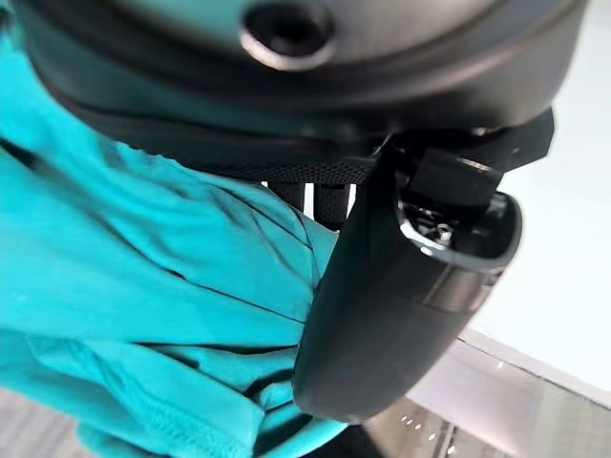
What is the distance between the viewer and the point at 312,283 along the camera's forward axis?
0.329 ft

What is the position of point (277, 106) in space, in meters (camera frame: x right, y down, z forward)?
(-0.008, -0.025, 0.053)

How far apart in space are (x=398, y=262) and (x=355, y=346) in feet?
0.12

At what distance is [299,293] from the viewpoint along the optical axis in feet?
0.33

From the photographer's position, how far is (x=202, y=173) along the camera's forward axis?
0.09m

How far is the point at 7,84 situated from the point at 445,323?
0.494ft

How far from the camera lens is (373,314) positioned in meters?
0.07

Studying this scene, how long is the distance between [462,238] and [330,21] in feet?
0.15

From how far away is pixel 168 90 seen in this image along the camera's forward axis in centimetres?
5.3

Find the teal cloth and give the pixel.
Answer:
[125,287]

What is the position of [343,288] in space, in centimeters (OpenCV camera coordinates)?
(0.7, 1.3, 7.7)

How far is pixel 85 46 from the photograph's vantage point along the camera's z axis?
0.05m

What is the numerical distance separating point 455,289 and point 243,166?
0.06 meters

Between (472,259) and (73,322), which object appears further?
(73,322)

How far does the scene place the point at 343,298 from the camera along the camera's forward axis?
78mm

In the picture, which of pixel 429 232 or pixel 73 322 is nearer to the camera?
pixel 429 232

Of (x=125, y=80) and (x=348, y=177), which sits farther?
(x=348, y=177)

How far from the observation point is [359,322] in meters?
0.08
